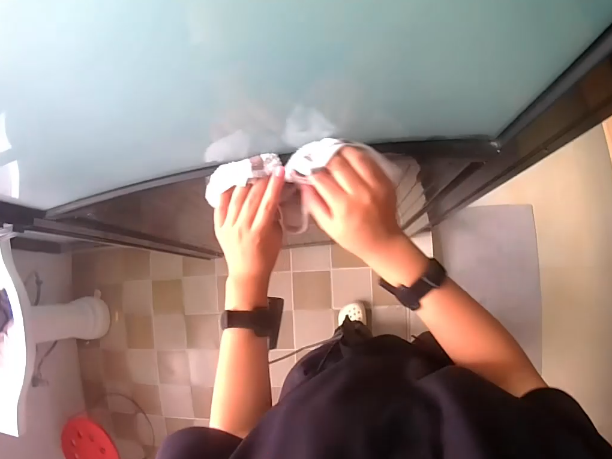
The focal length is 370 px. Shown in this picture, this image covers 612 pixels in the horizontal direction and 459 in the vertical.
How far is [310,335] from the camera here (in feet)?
4.266

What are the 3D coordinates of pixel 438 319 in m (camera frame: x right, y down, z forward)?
(0.142, 0.092, 0.366)

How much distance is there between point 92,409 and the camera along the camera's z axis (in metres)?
1.351

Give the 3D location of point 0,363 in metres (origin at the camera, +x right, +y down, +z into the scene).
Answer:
(-0.955, 0.364, 0.799)

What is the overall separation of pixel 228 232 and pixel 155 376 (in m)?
1.238

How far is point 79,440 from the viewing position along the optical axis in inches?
42.18

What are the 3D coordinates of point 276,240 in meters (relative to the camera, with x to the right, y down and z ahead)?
(-0.035, 0.013, 0.436)

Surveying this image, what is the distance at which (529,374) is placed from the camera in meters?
0.318

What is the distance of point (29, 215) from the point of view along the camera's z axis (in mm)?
433

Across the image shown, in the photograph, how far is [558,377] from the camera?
1196 millimetres

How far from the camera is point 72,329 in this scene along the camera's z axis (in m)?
1.220

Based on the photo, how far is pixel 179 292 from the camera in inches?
55.23

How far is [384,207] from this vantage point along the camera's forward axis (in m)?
0.379
